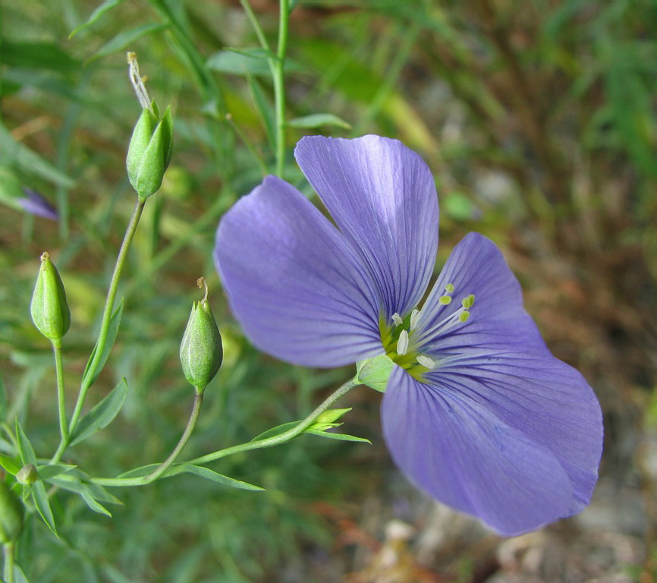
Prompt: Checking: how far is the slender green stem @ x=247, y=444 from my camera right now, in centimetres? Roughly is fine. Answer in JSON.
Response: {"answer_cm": 7}

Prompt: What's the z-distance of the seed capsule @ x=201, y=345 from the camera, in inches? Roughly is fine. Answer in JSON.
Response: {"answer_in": 3}

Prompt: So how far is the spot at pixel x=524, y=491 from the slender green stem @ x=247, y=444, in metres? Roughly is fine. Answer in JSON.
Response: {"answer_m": 0.02}

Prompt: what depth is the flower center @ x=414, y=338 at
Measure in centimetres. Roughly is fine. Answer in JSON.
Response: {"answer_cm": 8}

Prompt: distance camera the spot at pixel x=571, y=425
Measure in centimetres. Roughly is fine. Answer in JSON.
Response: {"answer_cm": 8}

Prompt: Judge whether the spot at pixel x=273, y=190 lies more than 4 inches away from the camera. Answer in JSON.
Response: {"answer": false}

